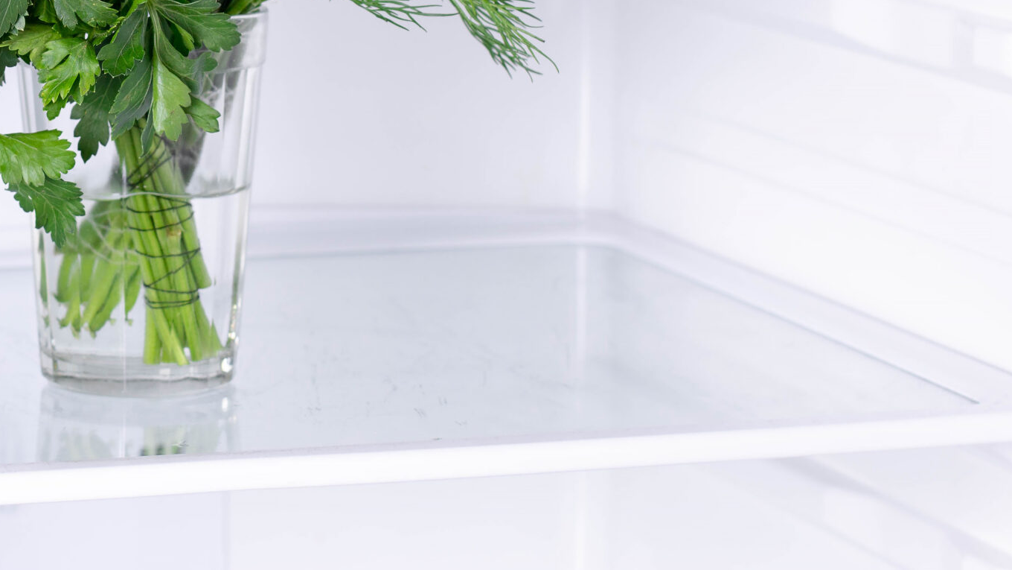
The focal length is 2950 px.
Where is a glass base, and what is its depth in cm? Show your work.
Pixel: (138, 374)
Opposite edges: (45, 374), (234, 376)
Span in pixels = sqrt((234 - 45)^2 + (376 - 374)^2) = 189 px
Physical span ≈ 5.5 cm
Depth = focal length * physical span / span in pixels = 2950 * 5.5 / 189 = 85.8 cm
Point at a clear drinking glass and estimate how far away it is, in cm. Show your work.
Pixel: (155, 244)
Opposite edges: (102, 390), (242, 16)
Span in pixels = sqrt((242 - 102)^2 + (390 - 16)^2) = 399 px
Physical span ≈ 11.7 cm
Depth = focal length * physical span / span in pixels = 2950 * 11.7 / 399 = 86.5 cm
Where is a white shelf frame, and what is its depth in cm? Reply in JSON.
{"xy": [136, 480], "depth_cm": 78.7}
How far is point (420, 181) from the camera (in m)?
1.064
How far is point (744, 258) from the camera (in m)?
0.997
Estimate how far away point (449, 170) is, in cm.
106.6
